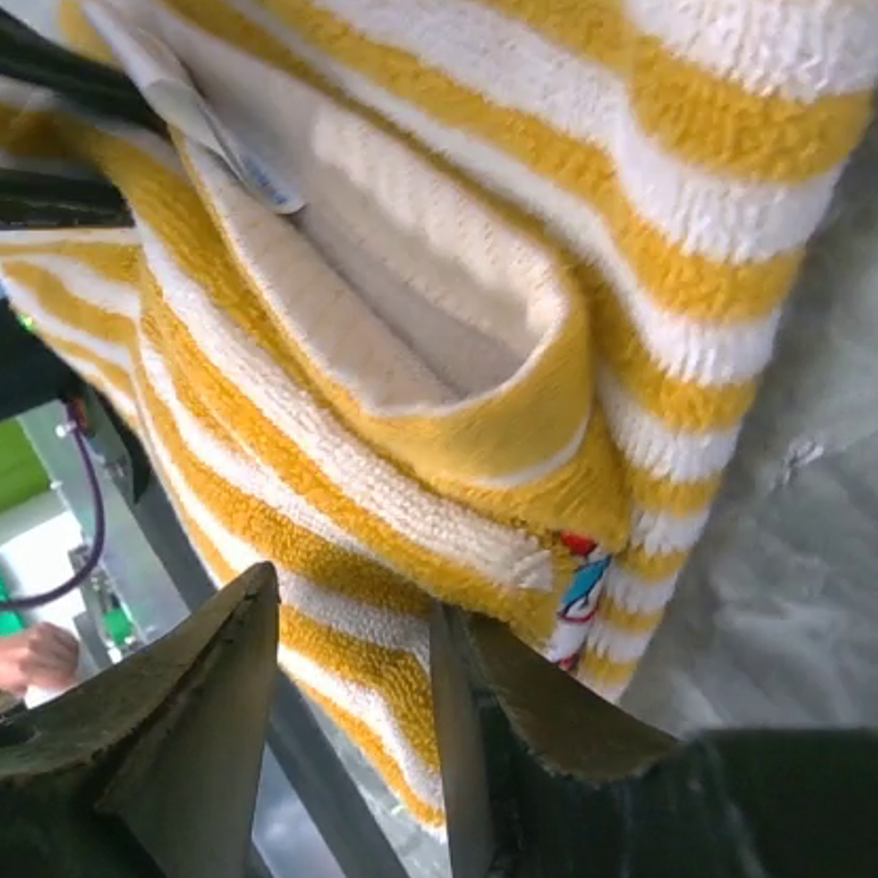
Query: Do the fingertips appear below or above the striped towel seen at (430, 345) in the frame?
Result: below
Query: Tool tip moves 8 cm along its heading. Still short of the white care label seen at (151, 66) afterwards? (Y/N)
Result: N
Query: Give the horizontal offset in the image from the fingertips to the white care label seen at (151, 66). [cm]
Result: left 3.4 cm
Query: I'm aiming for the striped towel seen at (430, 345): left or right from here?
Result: right
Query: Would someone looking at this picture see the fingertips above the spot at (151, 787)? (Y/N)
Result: Y
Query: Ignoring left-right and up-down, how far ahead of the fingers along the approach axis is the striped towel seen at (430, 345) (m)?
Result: 0.009 m
